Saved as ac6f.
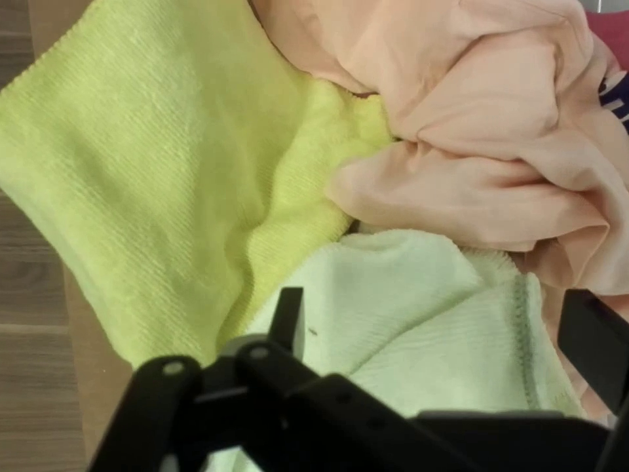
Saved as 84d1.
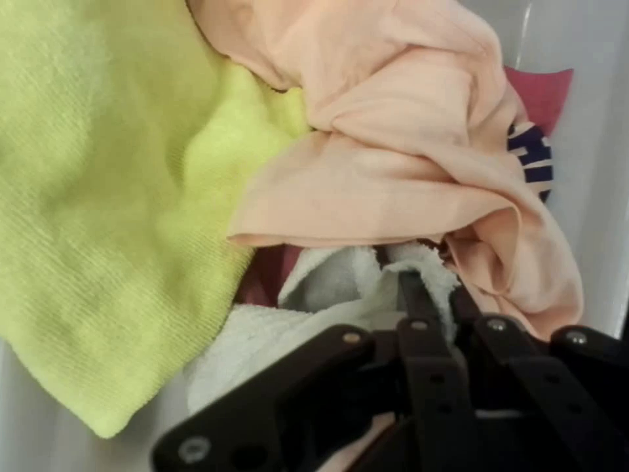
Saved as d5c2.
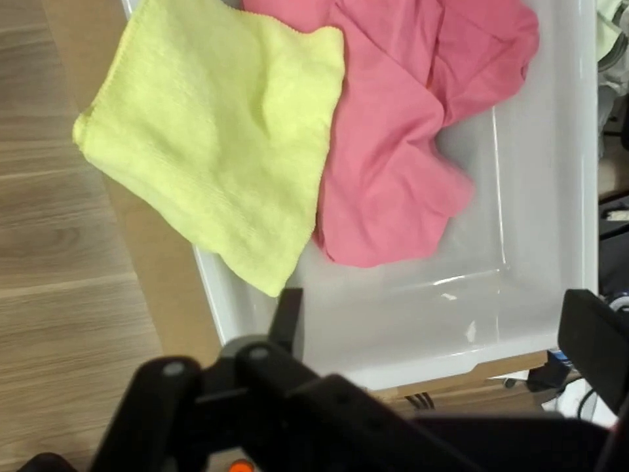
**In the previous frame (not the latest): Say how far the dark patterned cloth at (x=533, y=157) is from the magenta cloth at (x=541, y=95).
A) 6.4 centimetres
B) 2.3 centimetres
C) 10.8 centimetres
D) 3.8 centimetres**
D

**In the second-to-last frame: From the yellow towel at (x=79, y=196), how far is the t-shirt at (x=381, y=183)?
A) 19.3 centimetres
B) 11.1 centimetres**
B

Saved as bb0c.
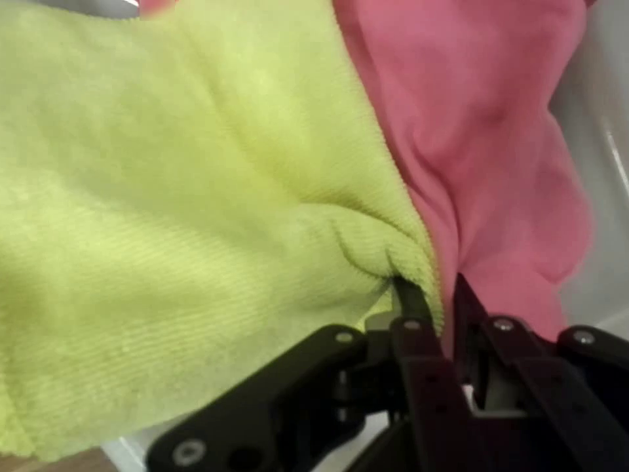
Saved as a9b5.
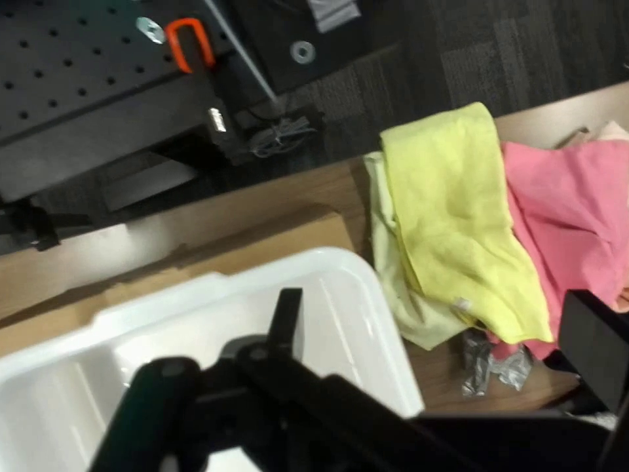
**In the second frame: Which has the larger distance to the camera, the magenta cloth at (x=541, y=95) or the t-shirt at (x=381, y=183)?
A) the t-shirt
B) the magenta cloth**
B

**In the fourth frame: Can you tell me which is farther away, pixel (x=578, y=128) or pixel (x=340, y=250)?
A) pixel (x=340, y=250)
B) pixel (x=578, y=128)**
B

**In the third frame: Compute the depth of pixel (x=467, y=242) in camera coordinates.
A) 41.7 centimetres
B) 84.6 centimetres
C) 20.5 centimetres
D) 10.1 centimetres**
A

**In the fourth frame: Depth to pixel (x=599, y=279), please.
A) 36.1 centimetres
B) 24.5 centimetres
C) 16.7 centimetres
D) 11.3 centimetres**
B

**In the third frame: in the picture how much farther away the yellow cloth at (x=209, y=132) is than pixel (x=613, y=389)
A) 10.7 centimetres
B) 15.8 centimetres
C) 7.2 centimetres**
B

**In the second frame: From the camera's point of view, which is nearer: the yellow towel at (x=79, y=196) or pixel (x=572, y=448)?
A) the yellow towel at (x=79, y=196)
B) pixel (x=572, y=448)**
B

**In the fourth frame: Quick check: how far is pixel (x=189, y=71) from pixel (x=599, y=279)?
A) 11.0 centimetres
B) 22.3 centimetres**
B

